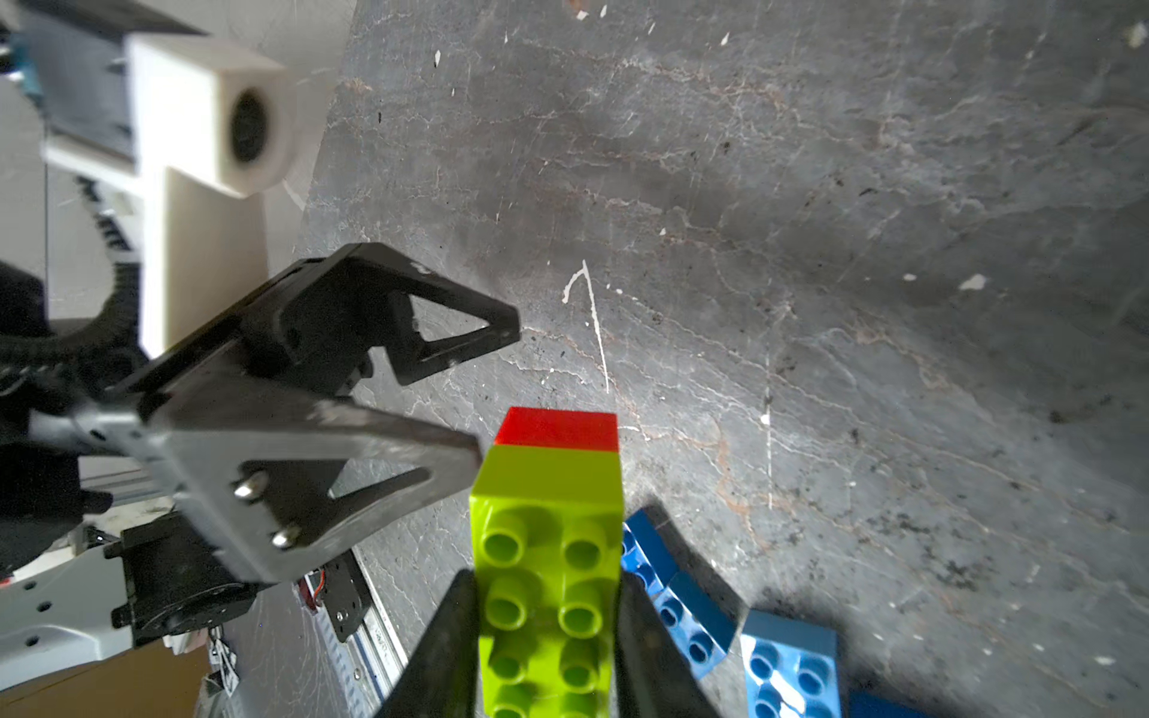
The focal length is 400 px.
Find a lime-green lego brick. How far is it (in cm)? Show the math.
Position in the image: (544, 495)
Opposite edges: (478, 581), (618, 581)
Size in the image = 618 - 478 = 140 px
Physical size ~ 3.0 cm
Depth = focal length * physical size / size in the image = 400 * 3.0 / 140 = 8.6 cm
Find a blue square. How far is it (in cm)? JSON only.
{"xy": [787, 649], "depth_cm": 15.3}
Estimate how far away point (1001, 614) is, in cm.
13.2
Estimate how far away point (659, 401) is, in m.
0.200
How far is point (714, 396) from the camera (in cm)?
18.5
